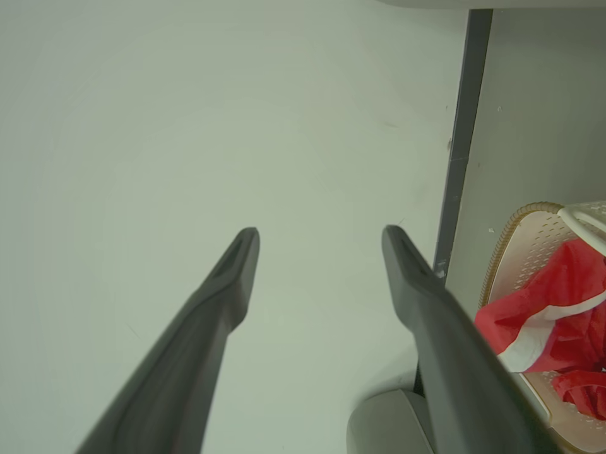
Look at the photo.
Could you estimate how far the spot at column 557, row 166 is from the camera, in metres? 0.452
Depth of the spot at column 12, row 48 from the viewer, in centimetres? 39.3
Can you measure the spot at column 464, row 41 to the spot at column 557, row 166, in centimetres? 25.8
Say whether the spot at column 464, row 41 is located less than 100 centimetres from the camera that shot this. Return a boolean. True
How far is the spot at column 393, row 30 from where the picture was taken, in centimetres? 48.6
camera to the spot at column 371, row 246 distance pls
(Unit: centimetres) 75.5
